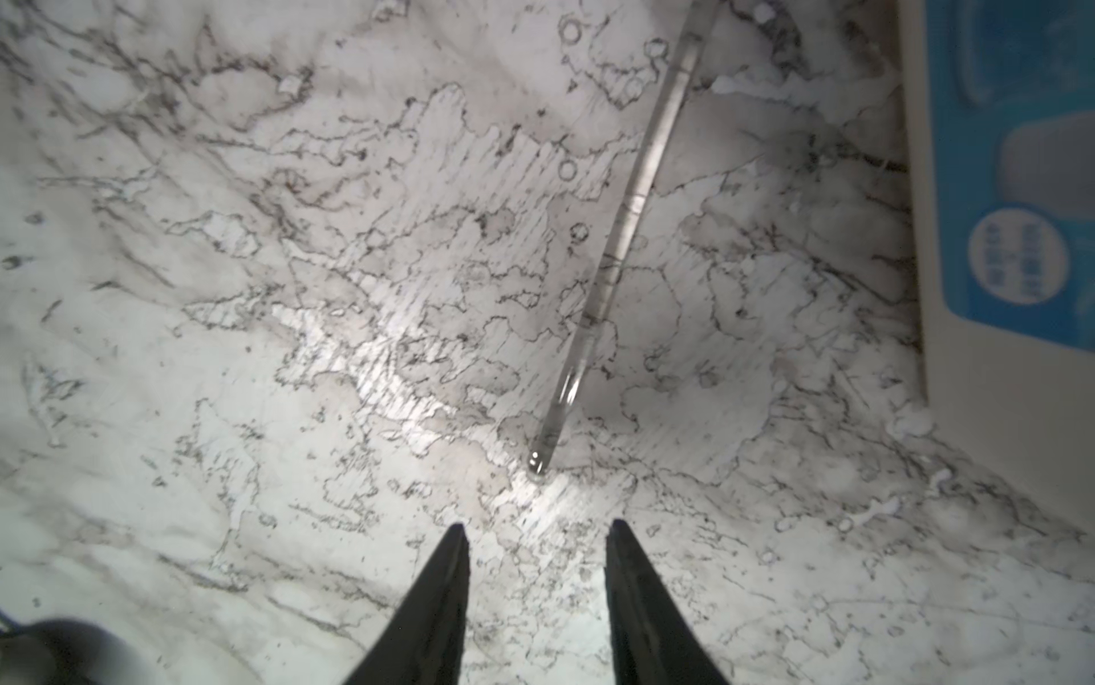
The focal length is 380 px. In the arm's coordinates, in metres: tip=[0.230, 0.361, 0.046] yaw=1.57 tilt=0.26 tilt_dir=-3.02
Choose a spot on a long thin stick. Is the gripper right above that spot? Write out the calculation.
Long thin stick: at (674, 91)
Spot straight below the gripper: (530, 471)
Error right in the image ≈ 0.038 m
Error up in the image ≈ 0.105 m
Image right, in the arm's axes = (cos(yaw), sin(yaw)) = (cos(1.57), sin(1.57)) = (0.001, 1.000)
Image up, in the arm's axes = (-sin(yaw), cos(yaw)) = (-1.000, 0.001)
Move = error right · image right + error up · image up = 0.038 · (0.001, 1.000) + 0.105 · (-1.000, 0.001) = (-0.105, 0.038) m
Goal = tip + move = (0.230, 0.361) + (-0.105, 0.038) = (0.125, 0.399) m
Distance to move = √((-0.105)² + 0.038²) = 0.112 m
Lined up (within 0.02 m)? 0.112 ≥ 0.02, so no
